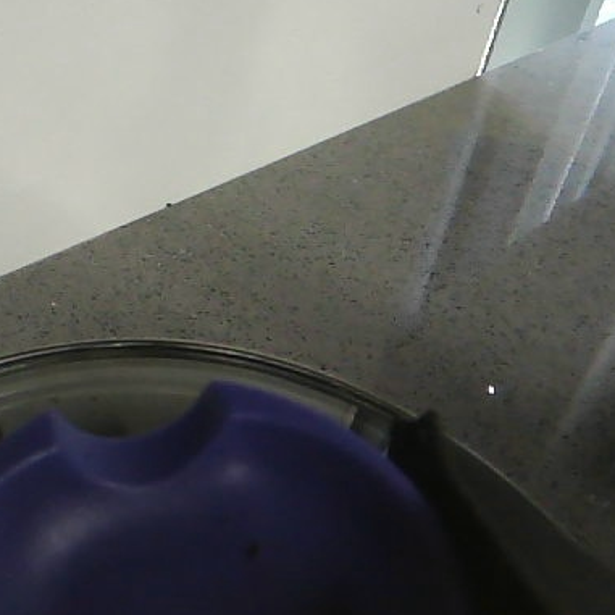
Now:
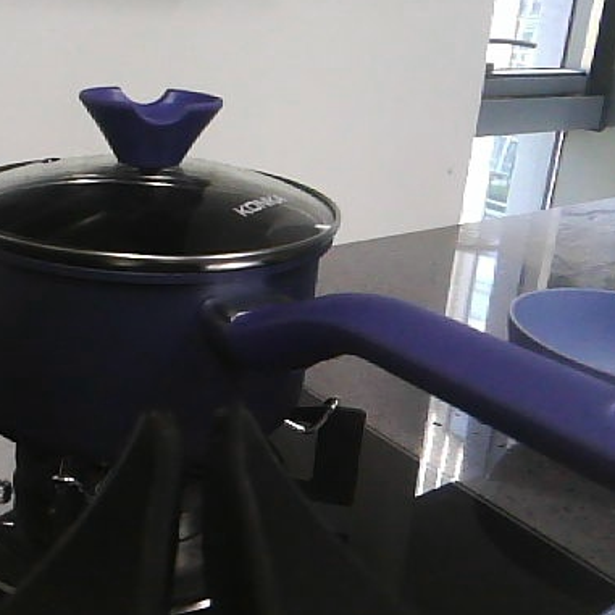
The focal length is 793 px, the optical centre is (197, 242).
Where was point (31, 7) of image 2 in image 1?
out of view
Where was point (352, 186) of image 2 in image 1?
[359, 58]
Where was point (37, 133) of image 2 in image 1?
out of view
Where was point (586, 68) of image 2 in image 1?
out of view
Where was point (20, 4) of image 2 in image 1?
out of view
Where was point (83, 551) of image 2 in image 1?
on the gripper
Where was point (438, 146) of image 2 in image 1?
out of view
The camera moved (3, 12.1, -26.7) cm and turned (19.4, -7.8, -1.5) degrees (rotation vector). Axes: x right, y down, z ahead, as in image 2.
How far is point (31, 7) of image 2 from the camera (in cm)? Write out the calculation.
Match in image 1: out of view, so can't triangulate
Depth by eye ≈ 56.8 cm
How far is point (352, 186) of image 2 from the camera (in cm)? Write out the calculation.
Match in image 1: (359, 58)
Lens distortion: small
Without the rotation = (359, 58) rotated by (-19.4, 7.8, 1.5) degrees = (473, 335)
Parallax in y = 335 - 186 = 149 px
Pixels from centre = 335 - 242 = 93 px
Depth = (focal length · move down - pixels from centre · move ahead) / parallax = (793 · 12.1 - 93 · (-26.7)) / 149 = (9595.3 - (-2483.1)) / 149 = 12078.4 / 149 = 81.1 cm
